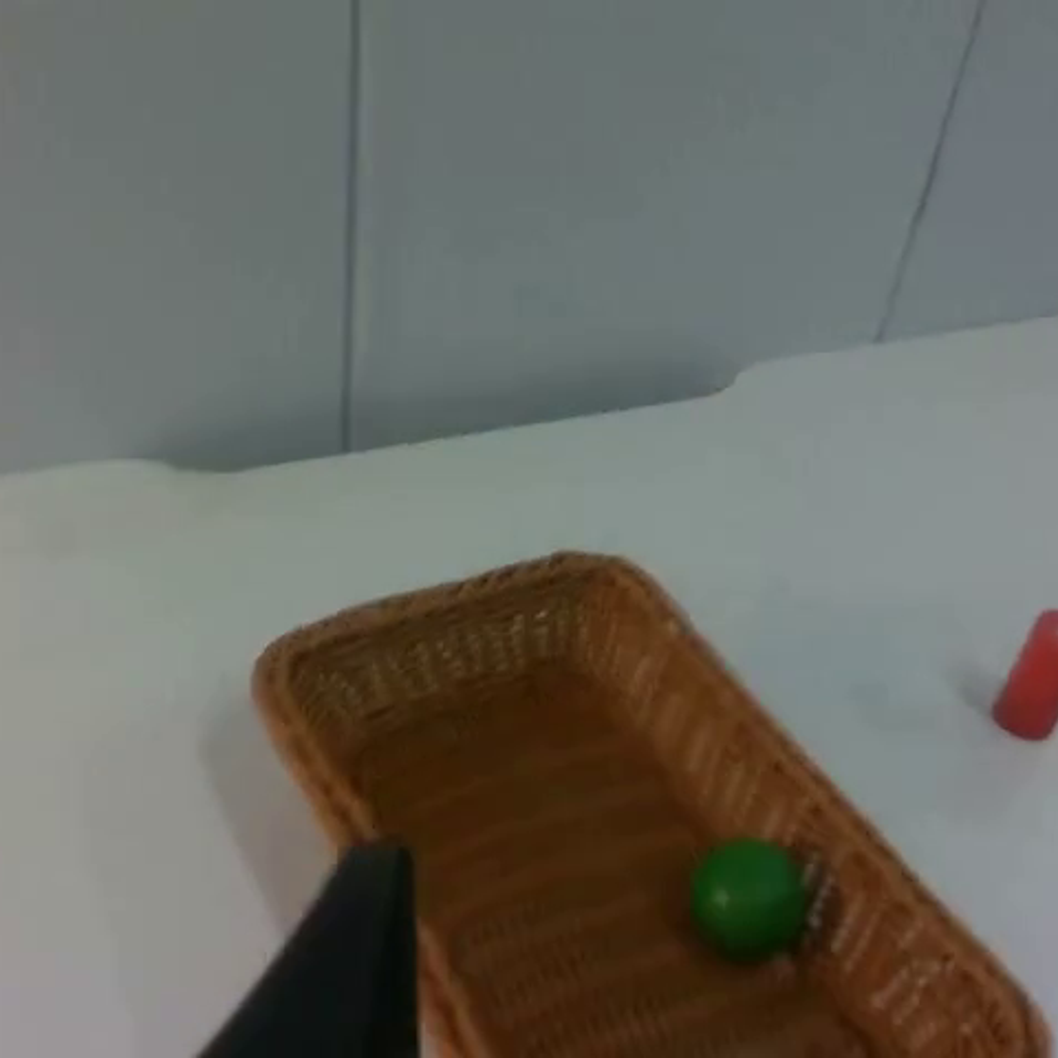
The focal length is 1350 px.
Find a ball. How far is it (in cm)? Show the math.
Location: (750, 898)
Opposite edges: (750, 838), (750, 959)
Size in pixels = 959 - 838 = 121 px
Physical size ≈ 4.5 cm
Depth = focal length · physical size / size in pixels = 1350 · 4.5 / 121 = 50.2 cm
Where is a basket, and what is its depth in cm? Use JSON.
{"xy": [463, 598], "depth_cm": 61.8}
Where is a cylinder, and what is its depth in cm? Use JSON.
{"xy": [1043, 671], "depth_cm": 64.0}
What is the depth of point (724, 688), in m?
0.573
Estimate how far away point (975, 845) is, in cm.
60.2
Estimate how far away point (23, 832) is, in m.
0.555
